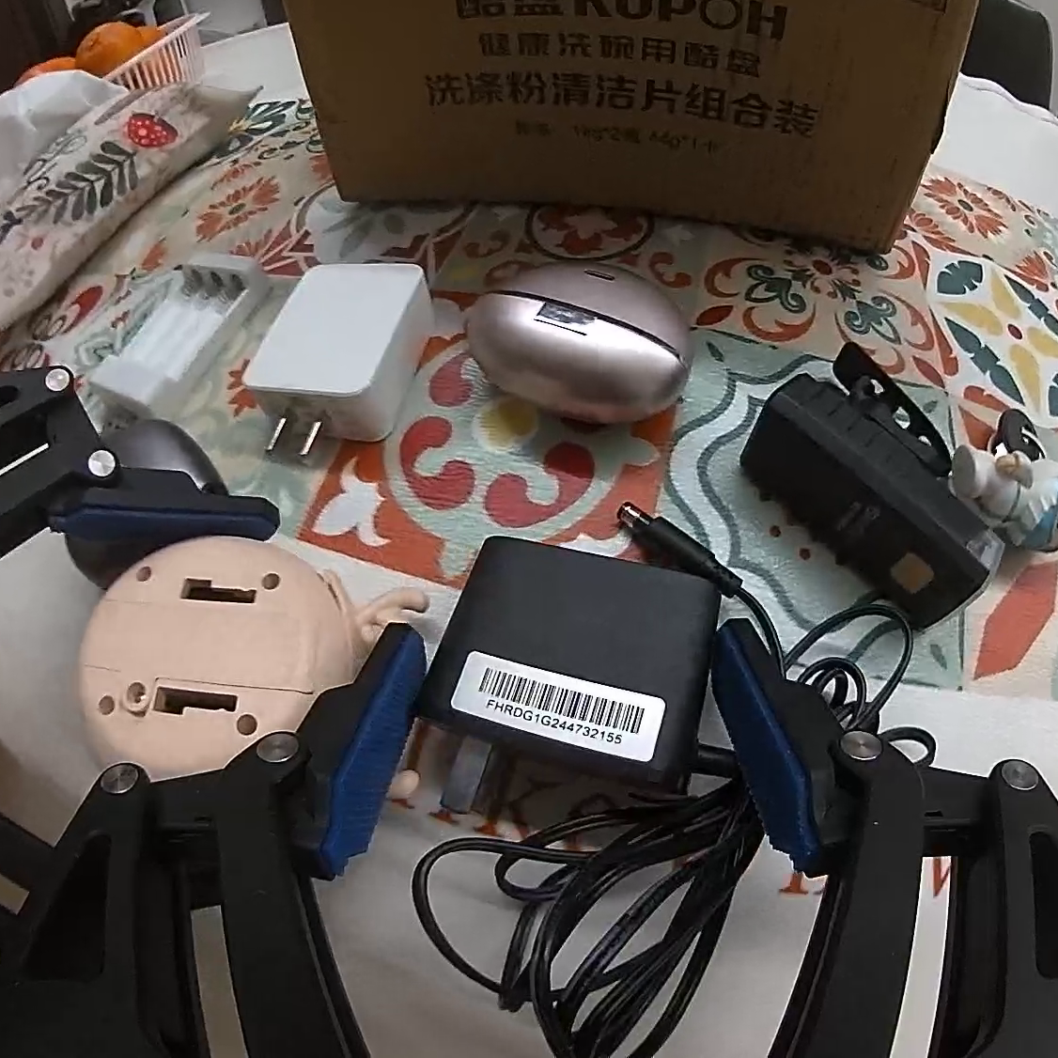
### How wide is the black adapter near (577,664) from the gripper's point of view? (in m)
0.049 meters.

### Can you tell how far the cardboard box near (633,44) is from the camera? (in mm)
136 millimeters.

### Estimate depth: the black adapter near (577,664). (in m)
0.097 meters.

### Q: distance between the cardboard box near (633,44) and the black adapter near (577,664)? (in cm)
16.8 centimeters.

